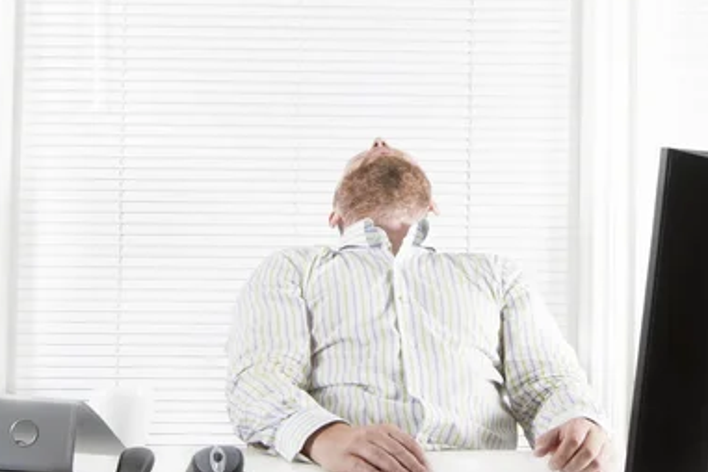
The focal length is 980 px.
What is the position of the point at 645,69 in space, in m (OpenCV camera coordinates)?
(0.78, -0.44, 2.57)

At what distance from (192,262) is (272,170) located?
33cm

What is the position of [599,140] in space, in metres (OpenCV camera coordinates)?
(0.66, -0.26, 2.62)

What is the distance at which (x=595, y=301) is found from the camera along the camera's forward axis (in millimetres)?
2617

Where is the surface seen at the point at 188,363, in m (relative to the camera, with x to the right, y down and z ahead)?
(-0.45, 0.35, 2.71)

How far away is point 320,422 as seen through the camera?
159 cm

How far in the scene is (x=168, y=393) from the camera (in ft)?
8.90

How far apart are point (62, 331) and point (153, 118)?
63 centimetres

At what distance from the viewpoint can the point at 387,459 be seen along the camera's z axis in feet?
4.60

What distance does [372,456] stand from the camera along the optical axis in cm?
142

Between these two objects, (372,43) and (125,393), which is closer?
(125,393)

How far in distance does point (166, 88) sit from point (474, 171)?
87 centimetres

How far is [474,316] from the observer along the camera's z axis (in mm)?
2199

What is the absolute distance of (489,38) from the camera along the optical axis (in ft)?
8.74

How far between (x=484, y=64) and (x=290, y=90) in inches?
21.1

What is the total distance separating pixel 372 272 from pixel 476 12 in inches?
34.9

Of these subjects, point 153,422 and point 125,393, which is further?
point 153,422

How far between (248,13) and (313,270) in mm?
842

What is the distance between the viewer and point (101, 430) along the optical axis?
118cm

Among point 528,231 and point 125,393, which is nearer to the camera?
point 125,393

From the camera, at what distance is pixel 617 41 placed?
260 cm
